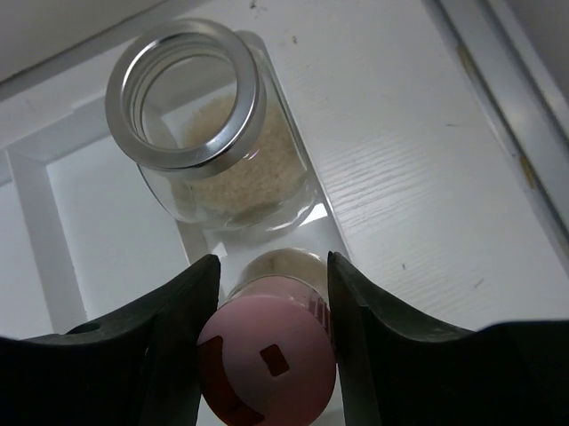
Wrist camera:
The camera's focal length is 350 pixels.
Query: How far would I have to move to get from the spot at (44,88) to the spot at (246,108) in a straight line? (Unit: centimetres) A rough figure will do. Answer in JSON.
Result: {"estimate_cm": 24}
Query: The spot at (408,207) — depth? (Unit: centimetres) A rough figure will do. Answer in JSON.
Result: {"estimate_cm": 23}
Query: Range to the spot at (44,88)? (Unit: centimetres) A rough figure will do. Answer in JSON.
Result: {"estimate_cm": 29}
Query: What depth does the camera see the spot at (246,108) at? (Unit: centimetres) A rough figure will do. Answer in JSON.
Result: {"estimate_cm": 14}
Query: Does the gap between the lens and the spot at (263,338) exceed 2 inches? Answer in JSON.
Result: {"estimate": true}
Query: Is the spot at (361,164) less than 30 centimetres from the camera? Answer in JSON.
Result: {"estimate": true}
